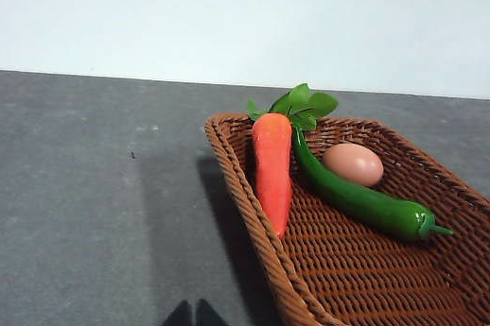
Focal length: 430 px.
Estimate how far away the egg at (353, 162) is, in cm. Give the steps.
Real span ≈ 5.9 cm
Opposite edges: (324, 153), (383, 172)
Apparent span = sqrt((383 - 324)^2 + (172 - 153)^2) = 62 px
Distance = focal length * real span / apparent span = 430 * 5.9 / 62 = 40.9 cm
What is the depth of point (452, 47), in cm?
77.2
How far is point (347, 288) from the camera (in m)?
0.310
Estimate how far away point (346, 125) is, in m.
0.461
